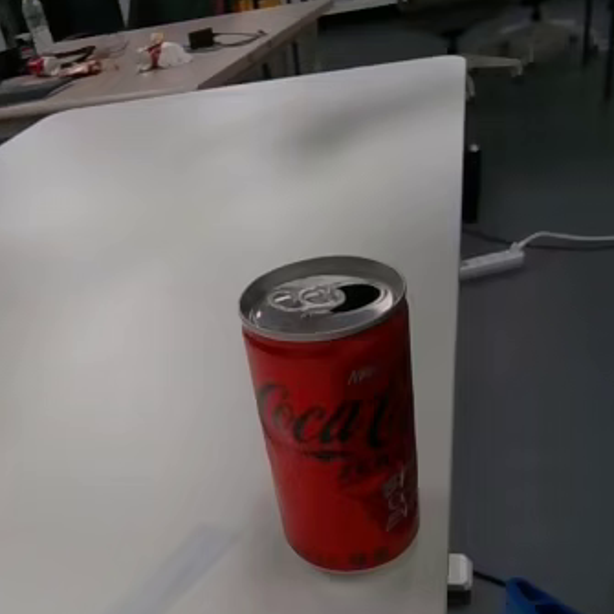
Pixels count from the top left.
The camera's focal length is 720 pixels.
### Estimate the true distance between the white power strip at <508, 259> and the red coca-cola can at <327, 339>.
The distance separating the white power strip at <508, 259> and the red coca-cola can at <327, 339> is roughly 220.4 centimetres.

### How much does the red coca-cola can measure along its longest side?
Tip to tip, the red coca-cola can measures about 11.1 centimetres.

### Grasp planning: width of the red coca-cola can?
From the image, the width of the red coca-cola can is estimated at 4.9 centimetres.

